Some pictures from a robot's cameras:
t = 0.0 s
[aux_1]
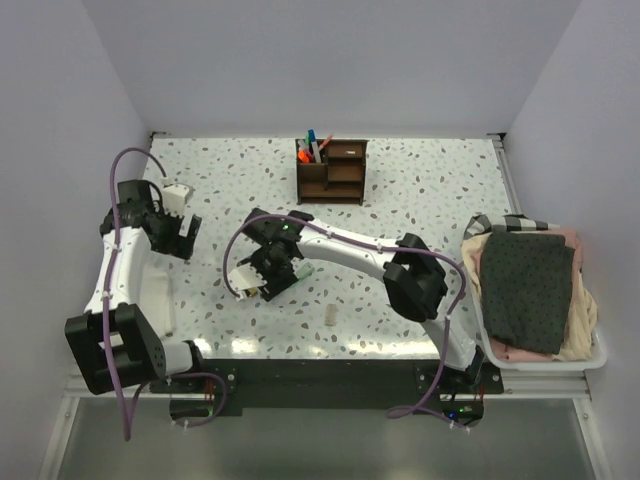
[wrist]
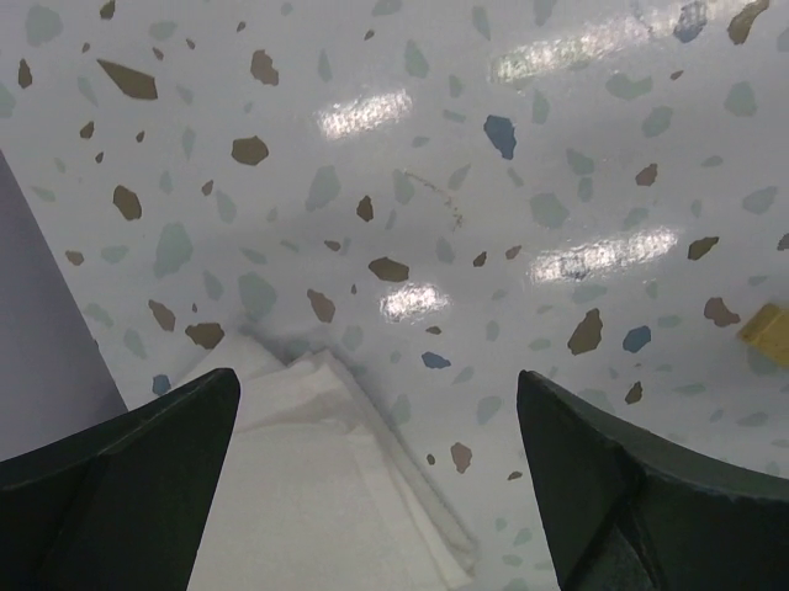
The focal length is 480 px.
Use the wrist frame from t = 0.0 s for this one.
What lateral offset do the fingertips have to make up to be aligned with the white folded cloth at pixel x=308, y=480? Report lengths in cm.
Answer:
left: 4.3
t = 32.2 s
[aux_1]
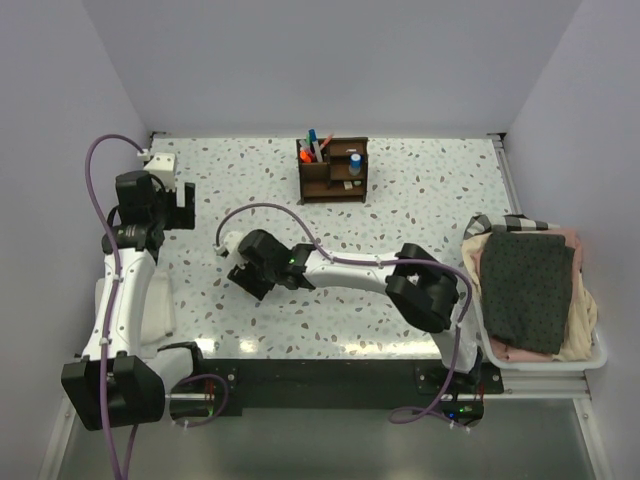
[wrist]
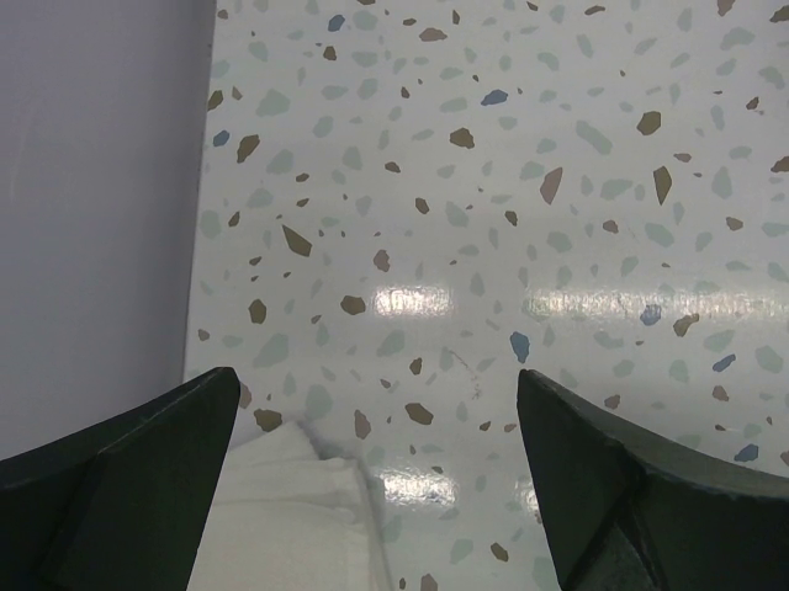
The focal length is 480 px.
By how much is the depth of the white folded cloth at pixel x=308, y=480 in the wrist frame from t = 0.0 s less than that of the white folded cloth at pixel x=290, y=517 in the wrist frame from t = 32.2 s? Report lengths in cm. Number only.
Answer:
5.7
